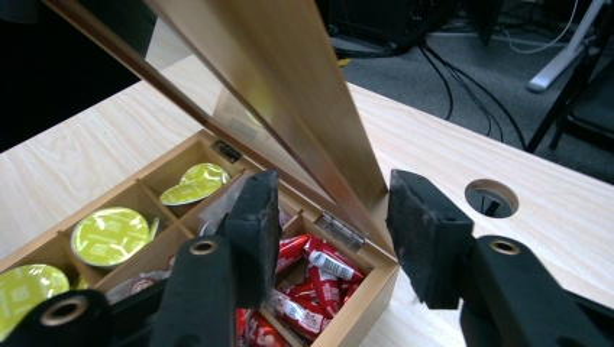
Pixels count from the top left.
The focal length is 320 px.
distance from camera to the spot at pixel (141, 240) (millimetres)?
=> 261 mm.
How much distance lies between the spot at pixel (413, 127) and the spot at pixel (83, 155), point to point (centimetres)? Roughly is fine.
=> 44 cm.
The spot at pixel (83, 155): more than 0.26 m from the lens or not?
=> Yes.
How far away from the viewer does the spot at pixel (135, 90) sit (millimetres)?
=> 527 mm.
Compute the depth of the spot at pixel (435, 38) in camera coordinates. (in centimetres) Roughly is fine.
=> 178 cm.
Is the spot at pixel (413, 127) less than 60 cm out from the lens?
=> Yes.
